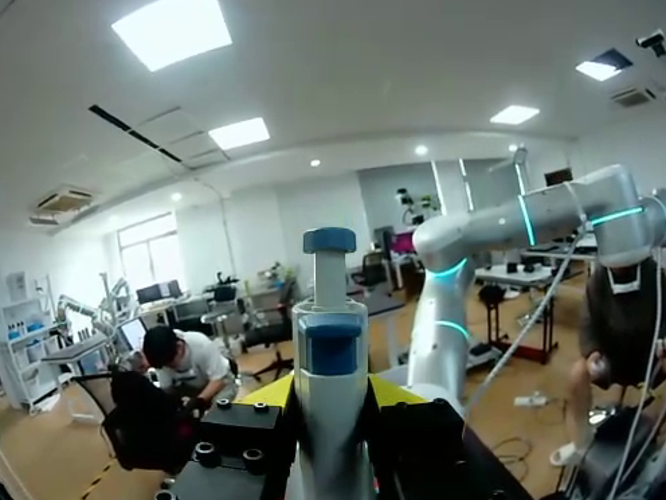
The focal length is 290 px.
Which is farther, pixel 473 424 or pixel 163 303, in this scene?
pixel 163 303

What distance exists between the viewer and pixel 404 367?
184.8cm

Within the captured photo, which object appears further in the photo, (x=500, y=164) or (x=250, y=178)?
(x=500, y=164)

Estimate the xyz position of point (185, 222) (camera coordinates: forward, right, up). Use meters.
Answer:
(5.049, -2.866, 0.579)

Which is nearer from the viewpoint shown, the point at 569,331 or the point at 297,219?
the point at 569,331

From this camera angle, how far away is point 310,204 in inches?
210.61

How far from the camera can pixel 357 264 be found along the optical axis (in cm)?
543.0

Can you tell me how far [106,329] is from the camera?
195.3cm

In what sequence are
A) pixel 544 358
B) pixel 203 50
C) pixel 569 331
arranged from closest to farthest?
pixel 203 50
pixel 544 358
pixel 569 331

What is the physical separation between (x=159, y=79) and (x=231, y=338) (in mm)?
3241

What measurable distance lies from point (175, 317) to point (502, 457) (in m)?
5.319

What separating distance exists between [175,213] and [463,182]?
606.7 centimetres

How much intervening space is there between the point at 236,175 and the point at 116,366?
3341 mm

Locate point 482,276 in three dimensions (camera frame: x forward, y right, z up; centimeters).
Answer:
(228.1, 132.9, -21.4)

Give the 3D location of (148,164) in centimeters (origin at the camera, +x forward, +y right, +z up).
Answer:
(280.7, -220.5, 107.1)

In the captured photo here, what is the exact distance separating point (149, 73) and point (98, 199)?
2.887 metres

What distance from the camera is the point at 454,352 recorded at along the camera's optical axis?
0.395 metres

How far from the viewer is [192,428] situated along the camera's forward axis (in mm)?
1019

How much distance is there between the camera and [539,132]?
3920 millimetres

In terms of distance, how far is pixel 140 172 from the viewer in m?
2.917

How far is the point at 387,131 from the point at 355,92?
1.379 metres

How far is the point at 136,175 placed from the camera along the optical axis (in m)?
2.939

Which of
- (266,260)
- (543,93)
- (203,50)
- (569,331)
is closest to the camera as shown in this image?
(203,50)
